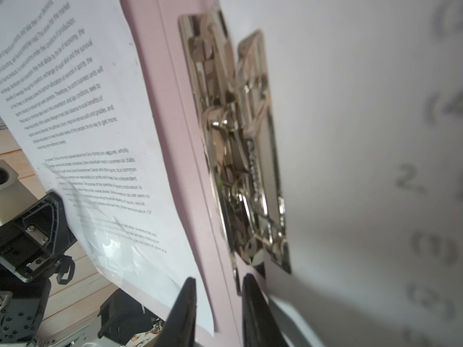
Say whether the arm needs to shift left or right to align with the sheet located at x=49, y=52.
Hmm, left.
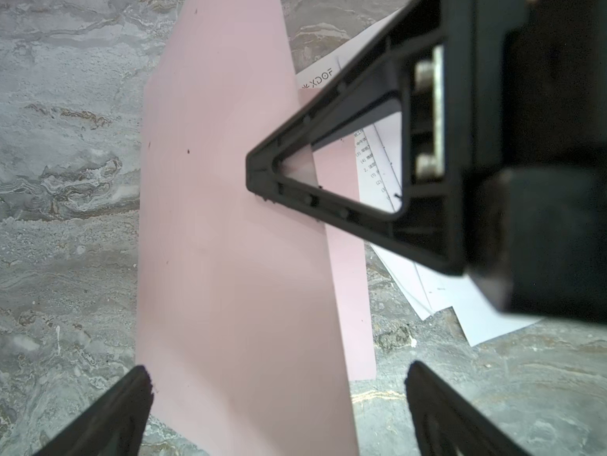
Say whether the arm needs to shift left or right to align with the pale pink folder located at x=351, y=327.
Hmm, right.
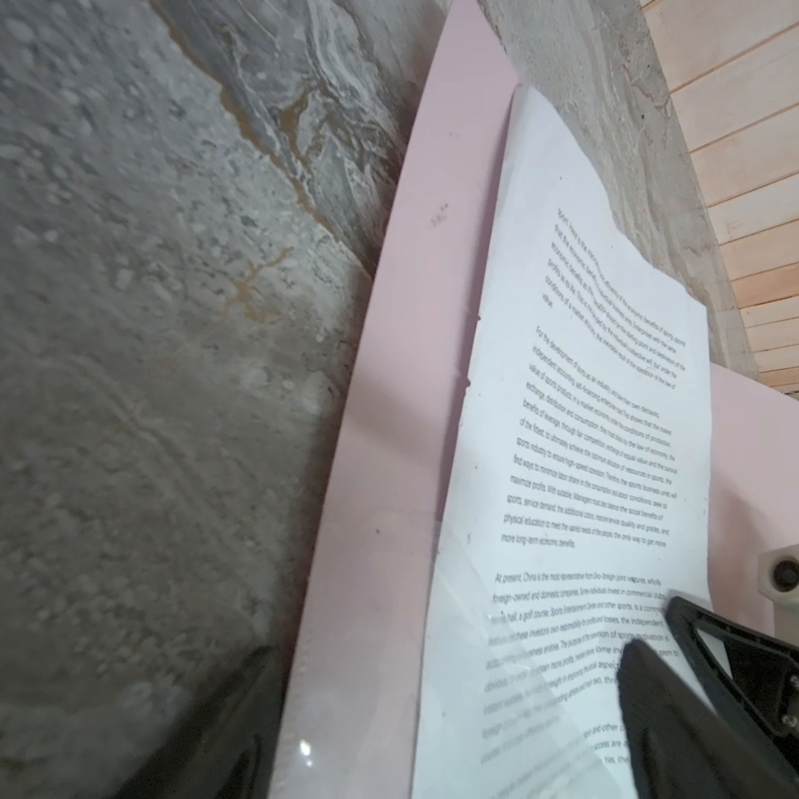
Say whether the arm needs to shift left or right to align with the pale pink folder located at x=349, y=725.
Hmm, left.
